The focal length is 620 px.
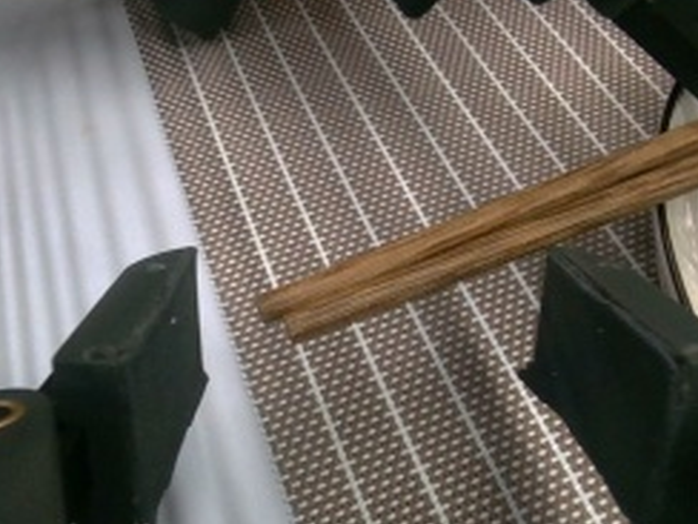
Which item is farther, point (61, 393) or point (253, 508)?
point (253, 508)

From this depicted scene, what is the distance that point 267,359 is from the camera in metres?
0.13

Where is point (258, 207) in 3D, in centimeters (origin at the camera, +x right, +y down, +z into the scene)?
(-2.2, -1.3, 14.9)

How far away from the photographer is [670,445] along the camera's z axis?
0.226ft

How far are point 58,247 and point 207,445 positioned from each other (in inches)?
2.42

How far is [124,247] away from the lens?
0.14m

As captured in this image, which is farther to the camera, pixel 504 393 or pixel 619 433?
pixel 504 393

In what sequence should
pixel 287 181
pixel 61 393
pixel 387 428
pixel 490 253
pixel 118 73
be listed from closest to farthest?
1. pixel 61 393
2. pixel 490 253
3. pixel 387 428
4. pixel 287 181
5. pixel 118 73

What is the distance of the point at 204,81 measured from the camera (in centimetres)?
17.2

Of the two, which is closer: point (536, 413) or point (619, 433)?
point (619, 433)

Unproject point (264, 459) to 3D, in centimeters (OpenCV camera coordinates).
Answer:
(-1.6, 3.8, 11.9)

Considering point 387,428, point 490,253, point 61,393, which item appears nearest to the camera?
point 61,393

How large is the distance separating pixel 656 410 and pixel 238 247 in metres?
0.10

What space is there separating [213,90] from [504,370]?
4.20 inches

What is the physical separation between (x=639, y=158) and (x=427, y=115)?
6.9cm

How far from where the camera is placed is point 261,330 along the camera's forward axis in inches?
5.20

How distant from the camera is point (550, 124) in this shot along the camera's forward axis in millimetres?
164

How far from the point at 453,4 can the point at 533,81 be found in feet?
0.13

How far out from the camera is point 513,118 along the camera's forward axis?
0.17 m

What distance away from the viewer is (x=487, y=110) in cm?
16.6

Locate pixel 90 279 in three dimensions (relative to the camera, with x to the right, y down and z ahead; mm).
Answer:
(-59, 4, 139)

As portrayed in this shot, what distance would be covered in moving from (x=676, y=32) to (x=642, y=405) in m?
0.08

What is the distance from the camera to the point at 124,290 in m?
0.08
